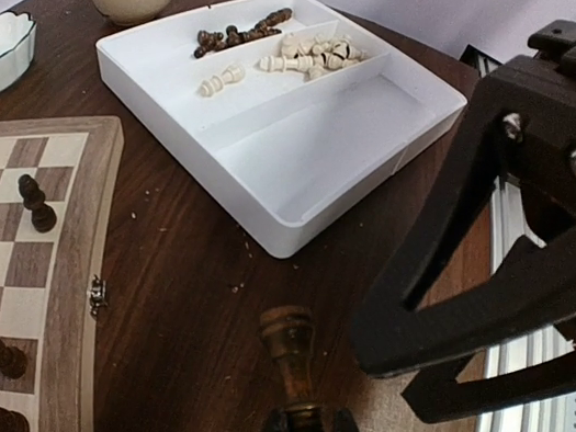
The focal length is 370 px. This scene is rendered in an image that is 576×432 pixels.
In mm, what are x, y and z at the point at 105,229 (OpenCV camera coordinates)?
(-124, 8, 232)

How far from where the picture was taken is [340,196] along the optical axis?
234 millimetres

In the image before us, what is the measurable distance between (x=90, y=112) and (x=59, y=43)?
16.0 centimetres

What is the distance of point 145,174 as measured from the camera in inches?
10.52

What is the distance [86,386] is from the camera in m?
0.167

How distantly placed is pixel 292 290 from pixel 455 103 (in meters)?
0.265

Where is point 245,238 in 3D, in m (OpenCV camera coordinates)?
(-0.029, 0.015, 0.251)

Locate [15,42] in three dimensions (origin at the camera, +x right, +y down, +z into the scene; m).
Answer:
(-0.321, -0.207, 0.324)

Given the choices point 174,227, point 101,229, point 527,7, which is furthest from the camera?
point 527,7

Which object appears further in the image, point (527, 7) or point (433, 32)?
point (433, 32)

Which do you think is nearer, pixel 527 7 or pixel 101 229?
pixel 101 229

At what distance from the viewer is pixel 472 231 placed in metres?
0.295

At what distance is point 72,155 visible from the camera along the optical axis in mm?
235

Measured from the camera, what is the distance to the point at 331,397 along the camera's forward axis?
200mm

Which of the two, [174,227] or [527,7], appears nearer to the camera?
[174,227]

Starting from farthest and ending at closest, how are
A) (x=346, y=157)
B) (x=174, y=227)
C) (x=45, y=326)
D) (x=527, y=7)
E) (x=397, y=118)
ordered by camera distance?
(x=527, y=7) → (x=397, y=118) → (x=346, y=157) → (x=174, y=227) → (x=45, y=326)

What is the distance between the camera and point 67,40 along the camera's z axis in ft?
1.179

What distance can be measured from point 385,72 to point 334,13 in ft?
0.330

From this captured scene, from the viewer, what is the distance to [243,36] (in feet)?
1.237

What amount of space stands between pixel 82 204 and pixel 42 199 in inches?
1.32

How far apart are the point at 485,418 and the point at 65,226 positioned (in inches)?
12.00

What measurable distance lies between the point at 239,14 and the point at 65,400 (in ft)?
1.369

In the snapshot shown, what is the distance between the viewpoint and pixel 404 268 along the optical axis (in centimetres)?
7.9
